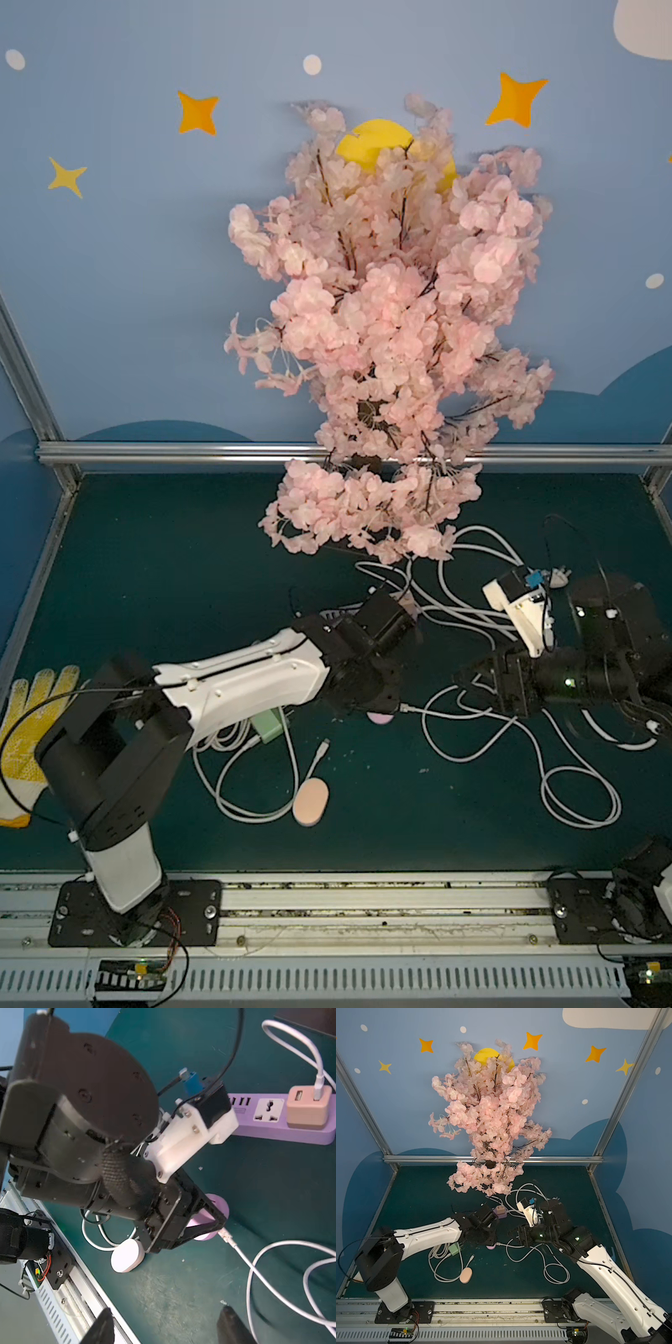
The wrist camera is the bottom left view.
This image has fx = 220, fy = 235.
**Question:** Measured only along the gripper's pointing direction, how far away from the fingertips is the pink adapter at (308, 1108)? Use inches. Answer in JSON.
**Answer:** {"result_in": 8.4}

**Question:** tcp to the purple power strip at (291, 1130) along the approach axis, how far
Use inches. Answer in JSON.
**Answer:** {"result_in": 9.6}

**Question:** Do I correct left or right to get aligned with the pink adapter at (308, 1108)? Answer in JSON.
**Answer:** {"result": "right"}

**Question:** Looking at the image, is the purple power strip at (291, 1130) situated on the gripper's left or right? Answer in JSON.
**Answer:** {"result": "right"}

